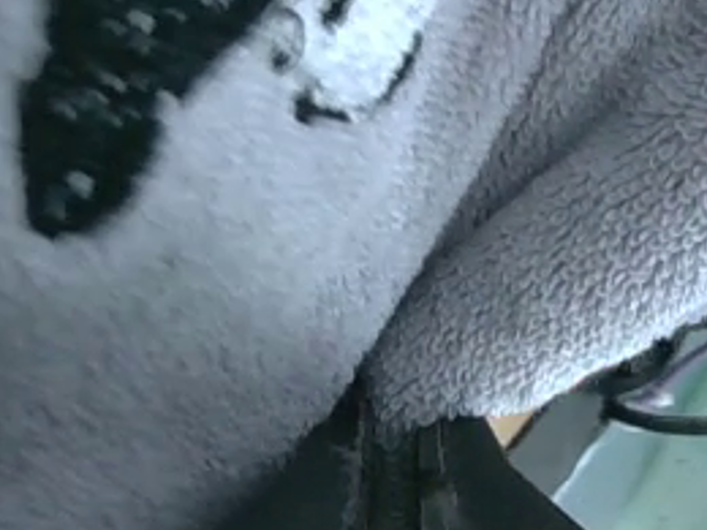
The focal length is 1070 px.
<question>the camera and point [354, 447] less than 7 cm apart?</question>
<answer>Nope</answer>
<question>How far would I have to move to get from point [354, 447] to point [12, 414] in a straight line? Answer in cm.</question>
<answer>4</answer>
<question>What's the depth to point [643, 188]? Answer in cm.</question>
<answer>12</answer>
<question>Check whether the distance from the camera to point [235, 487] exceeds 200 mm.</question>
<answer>Nope</answer>
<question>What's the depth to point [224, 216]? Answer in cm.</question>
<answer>9</answer>
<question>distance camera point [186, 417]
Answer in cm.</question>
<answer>10</answer>
